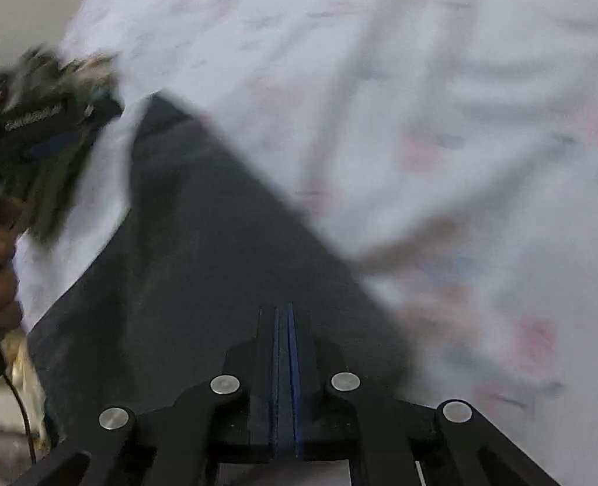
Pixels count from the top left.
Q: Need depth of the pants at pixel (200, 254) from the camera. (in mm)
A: 211 mm
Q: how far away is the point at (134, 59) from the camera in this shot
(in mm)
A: 415 mm
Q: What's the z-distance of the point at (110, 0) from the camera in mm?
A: 665 mm
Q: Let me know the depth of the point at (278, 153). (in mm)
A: 219 mm
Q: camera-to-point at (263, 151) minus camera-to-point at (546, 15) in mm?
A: 113 mm
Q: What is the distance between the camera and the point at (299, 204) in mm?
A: 201 mm
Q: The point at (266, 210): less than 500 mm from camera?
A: Yes
